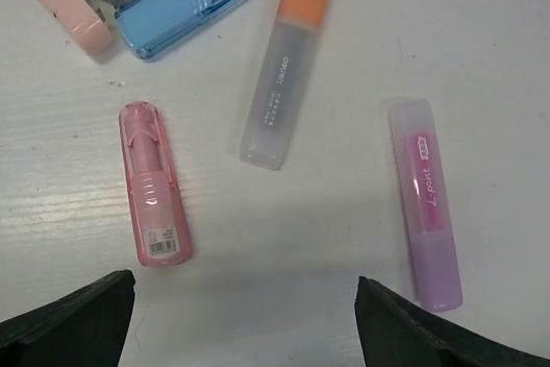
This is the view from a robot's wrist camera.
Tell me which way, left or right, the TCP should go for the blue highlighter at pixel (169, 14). Left
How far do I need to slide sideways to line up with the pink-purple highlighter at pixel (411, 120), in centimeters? Right 9.0cm
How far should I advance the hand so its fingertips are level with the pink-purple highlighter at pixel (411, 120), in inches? 4.4in
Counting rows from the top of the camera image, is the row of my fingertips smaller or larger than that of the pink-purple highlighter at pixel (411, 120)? Larger
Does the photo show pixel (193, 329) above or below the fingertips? Below
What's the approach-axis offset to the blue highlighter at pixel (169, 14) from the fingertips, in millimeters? 132mm
